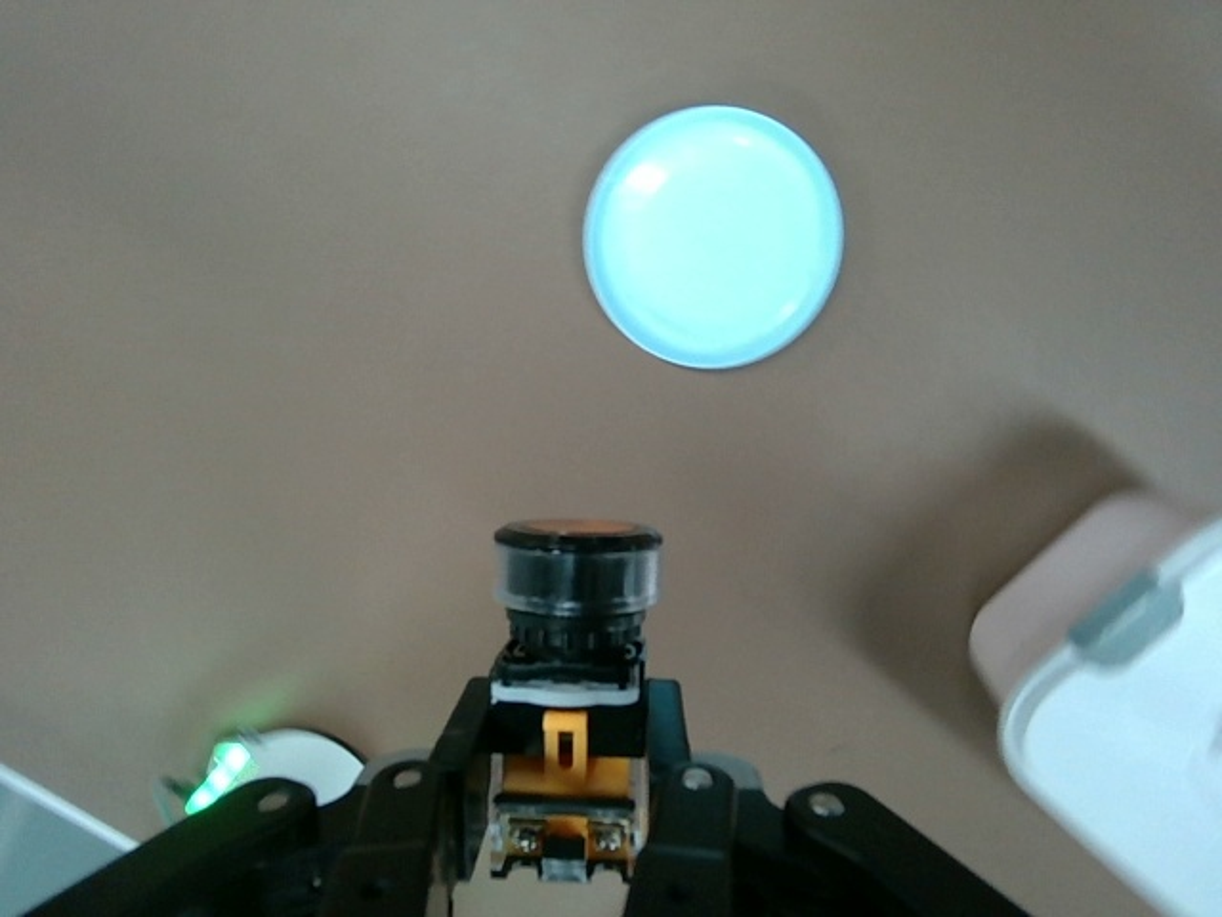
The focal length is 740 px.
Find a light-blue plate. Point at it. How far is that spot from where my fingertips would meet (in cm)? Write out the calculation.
Where the fingertips would meet: at (570, 746), depth ≈ 16.4 cm
Light-blue plate: at (715, 220), depth ≈ 55.3 cm
Ahead = object depth − fingertip depth = 55.3 − 16.4 = 38.9 cm
Right of the fingertips ≈ 8.4 cm
Down from the fingertips ≈ -24.6 cm
Straight-line distance = √(ahead² + right² + down²) = √(38.9² + 8.4² + (-24.6)²) = 46.8 cm
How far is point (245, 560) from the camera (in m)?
0.663
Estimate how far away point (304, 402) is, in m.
0.620
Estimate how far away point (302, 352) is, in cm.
60.9
